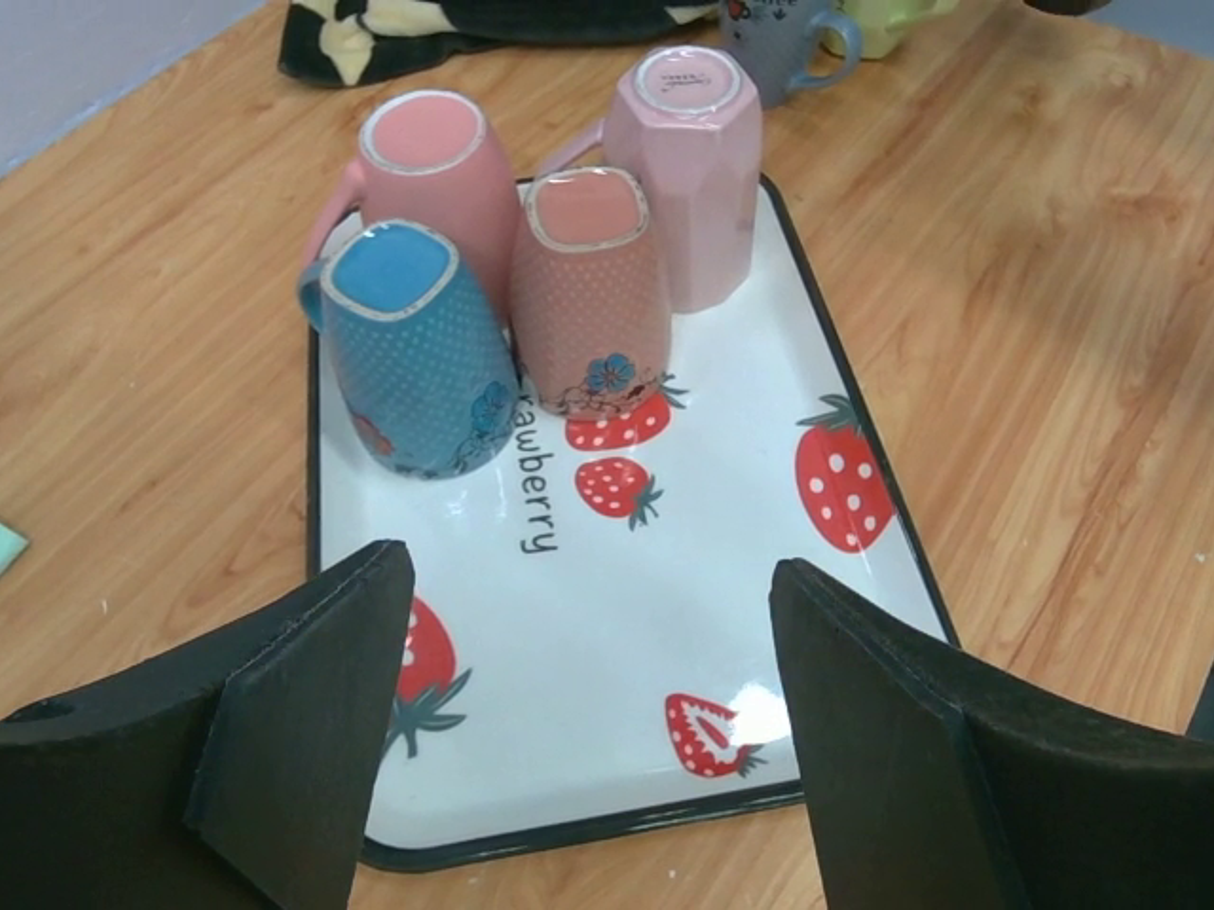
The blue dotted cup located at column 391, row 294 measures 0.073 metres across.
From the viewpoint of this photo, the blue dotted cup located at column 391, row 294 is 0.319 metres away.
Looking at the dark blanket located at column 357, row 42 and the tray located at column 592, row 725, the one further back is the dark blanket.
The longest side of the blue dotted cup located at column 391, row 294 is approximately 0.118 metres.
